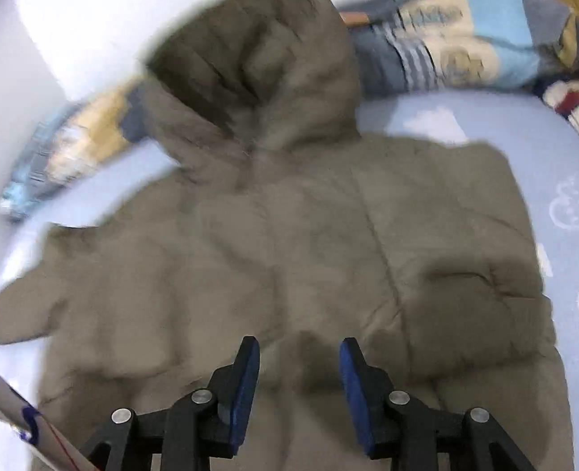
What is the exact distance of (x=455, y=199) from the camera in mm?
177

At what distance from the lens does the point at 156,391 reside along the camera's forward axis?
152mm

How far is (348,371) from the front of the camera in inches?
3.70

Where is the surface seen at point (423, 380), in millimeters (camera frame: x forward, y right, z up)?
(128, 77, -81)

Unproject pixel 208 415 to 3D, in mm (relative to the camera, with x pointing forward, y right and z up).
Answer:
(63, -24, -49)

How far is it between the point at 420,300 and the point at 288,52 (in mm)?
327

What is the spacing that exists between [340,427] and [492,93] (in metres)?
0.575

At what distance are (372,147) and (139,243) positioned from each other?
0.790 feet

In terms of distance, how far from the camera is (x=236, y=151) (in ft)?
1.028

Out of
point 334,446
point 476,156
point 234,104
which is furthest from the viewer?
point 234,104

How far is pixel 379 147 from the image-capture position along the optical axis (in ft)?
0.898

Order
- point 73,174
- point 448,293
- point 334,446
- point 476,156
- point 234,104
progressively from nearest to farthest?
point 334,446
point 448,293
point 476,156
point 234,104
point 73,174

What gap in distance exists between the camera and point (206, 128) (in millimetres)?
311

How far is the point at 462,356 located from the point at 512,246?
0.283ft

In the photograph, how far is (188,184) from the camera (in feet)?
1.012

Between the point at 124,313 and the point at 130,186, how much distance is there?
0.330 m

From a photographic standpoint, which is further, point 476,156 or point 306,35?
point 306,35

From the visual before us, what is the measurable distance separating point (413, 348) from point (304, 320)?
0.064 metres

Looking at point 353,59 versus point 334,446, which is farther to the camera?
point 353,59

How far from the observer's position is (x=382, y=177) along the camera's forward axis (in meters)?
0.209

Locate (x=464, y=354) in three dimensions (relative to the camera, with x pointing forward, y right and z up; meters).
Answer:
(0.122, 0.099, -0.064)

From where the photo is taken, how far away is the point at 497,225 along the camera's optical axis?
0.154 meters

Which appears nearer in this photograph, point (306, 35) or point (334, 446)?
point (334, 446)
